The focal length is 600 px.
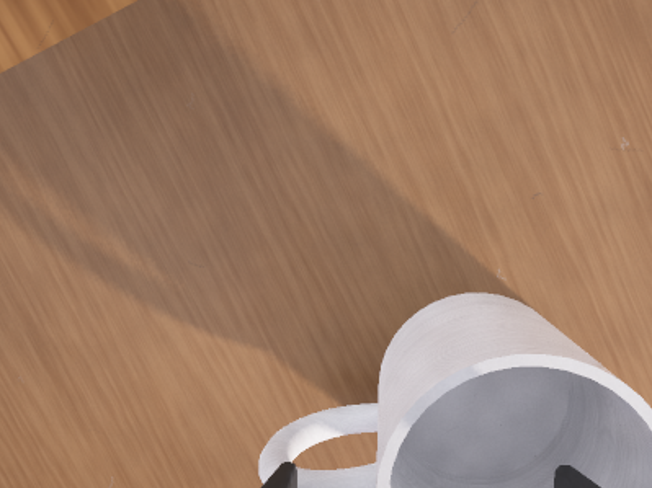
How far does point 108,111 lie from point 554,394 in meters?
0.195

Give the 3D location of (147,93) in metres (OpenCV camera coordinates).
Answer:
(-0.065, -0.055, 0.226)

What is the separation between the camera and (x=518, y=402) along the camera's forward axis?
0.720ft

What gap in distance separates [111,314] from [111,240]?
28 mm

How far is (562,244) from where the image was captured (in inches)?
8.54

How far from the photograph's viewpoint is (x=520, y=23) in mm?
212

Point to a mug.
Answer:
(489, 462)

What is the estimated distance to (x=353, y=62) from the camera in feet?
0.716

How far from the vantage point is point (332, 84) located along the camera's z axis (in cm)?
22.0

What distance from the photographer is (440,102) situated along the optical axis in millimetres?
217

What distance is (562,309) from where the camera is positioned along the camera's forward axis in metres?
0.219

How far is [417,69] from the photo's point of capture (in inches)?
8.52

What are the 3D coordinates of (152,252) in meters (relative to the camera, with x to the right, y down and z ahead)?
(-0.065, 0.003, 0.232)
